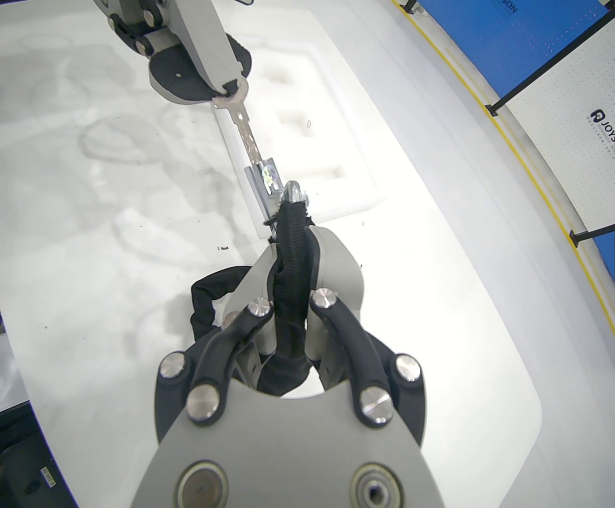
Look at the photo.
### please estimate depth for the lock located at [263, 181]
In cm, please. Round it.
13 cm.

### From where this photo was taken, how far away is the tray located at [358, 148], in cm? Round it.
35 cm.

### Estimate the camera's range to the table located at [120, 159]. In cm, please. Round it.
26 cm.

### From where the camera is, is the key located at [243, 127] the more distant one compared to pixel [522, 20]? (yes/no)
No.

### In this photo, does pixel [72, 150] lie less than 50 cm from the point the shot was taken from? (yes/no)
Yes.

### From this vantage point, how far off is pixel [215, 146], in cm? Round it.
31 cm.

